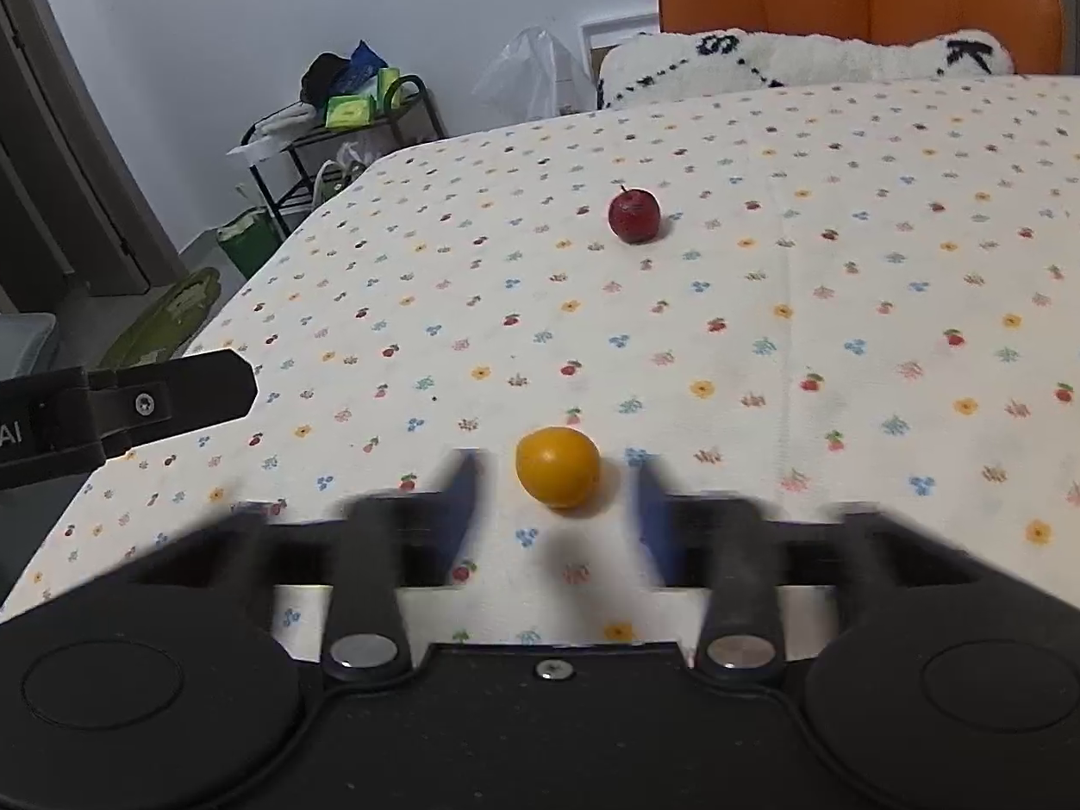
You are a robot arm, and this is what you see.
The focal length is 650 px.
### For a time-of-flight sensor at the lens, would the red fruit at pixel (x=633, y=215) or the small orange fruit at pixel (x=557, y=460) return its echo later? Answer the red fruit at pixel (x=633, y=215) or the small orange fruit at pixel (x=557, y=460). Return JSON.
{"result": "the red fruit"}

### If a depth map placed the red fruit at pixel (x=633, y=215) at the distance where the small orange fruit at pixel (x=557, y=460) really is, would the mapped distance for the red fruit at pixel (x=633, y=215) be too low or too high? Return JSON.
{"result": "too low"}

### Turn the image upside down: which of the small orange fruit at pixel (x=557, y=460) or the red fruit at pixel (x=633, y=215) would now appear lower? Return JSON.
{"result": "the red fruit"}

